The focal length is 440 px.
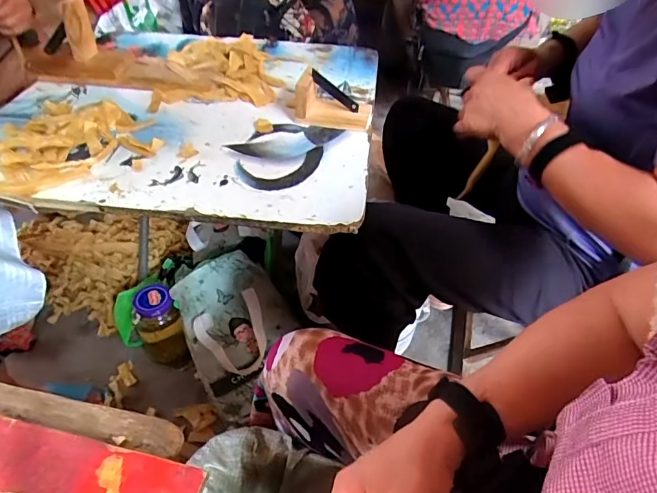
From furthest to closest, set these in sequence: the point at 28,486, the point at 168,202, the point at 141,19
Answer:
the point at 141,19, the point at 168,202, the point at 28,486

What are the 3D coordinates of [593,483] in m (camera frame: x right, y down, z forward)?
(0.148, 0.132, 0.247)

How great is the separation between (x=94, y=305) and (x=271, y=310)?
484mm

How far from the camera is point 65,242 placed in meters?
1.121

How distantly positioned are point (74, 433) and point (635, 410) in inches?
17.64

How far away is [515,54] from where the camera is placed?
65.4 centimetres

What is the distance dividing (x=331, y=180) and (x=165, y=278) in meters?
0.531

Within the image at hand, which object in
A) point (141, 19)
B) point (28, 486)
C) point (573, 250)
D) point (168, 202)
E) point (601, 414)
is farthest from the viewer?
point (141, 19)

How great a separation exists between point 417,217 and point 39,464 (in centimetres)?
50.2

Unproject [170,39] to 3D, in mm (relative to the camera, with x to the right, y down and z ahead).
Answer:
(-339, -445, 954)

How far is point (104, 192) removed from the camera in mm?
573

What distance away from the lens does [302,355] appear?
455 mm

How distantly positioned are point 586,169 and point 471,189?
1.262 feet

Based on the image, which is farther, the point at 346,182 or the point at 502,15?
the point at 502,15

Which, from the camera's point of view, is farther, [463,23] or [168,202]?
[463,23]

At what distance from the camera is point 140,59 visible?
2.836 feet

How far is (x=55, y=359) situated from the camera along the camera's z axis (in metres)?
0.953

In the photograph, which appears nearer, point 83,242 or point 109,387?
point 109,387

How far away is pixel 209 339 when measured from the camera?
79.0 cm

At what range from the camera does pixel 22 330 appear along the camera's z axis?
2.370 feet

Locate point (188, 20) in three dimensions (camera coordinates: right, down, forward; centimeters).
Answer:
(-50.6, -81.7, 160.7)

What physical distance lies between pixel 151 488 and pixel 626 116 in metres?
0.608

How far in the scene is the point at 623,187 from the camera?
0.448 meters
